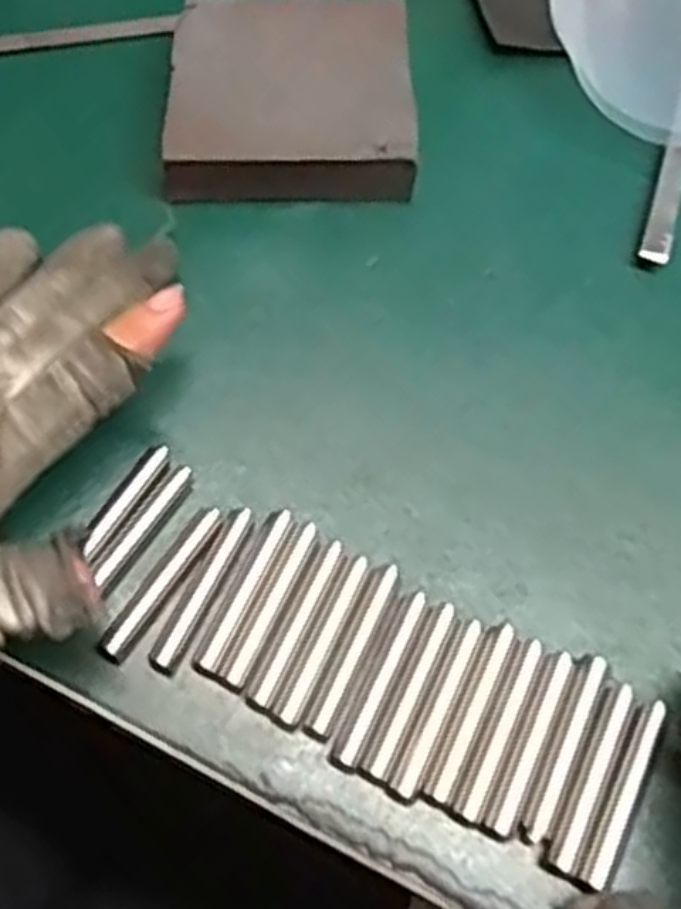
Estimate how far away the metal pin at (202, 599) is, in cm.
28.8
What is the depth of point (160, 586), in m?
0.287
